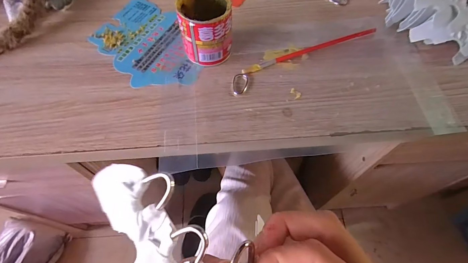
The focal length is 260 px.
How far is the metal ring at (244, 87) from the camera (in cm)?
33.0
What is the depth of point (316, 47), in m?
0.35
